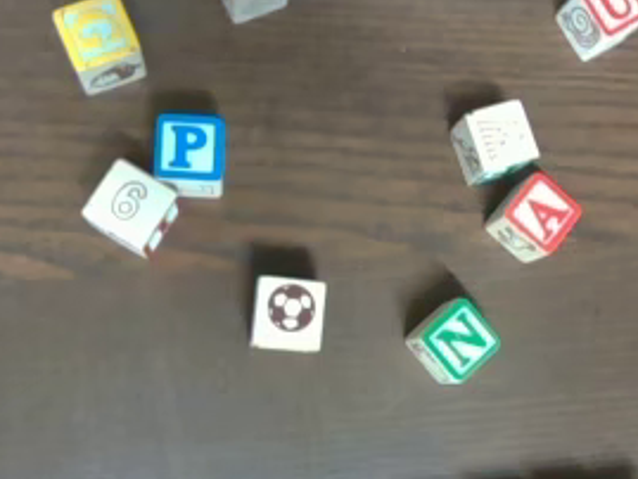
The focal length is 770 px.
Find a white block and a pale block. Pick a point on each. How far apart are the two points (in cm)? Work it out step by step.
White block: pixel (134, 205), depth ≈ 33.3 cm
Pale block: pixel (290, 299), depth ≈ 34.0 cm
Gap in the image plane ≈ 7.8 cm
Depth gap = 34.0 − 33.3 = 0.7 cm
Total distance = √(gap in the image plane² + depth gap²) = √(7.8² + 0.7²) = 7.8 cm
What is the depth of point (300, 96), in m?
0.385
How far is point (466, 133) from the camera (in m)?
0.375
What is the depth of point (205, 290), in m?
0.364
